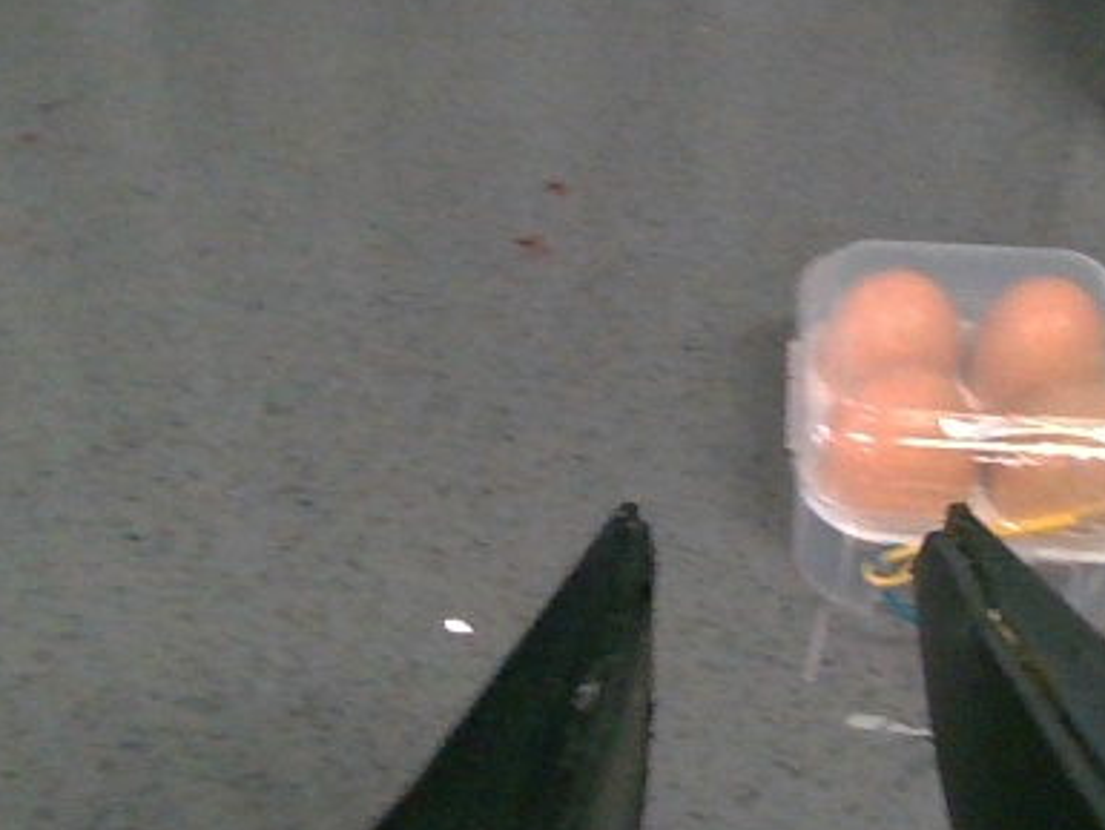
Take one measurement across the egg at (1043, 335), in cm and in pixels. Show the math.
True size ≈ 4.3 cm
Opposite edges: (969, 361), (1104, 314)
Size in pixels = √((1104 - 969)² + (361 - 314)²) = 143 px
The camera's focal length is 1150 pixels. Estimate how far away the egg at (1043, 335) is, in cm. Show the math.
Depth = focal length × true size / size in pixels = 1150 × 4.3 / 143 = 34.6 cm
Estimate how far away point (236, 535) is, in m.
0.334
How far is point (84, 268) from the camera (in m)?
0.444
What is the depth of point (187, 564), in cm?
32.5
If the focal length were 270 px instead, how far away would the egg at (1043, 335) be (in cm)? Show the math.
Depth = focal length × true size / size in pixels = 270 × 4.3 / 143 = 8.1 cm
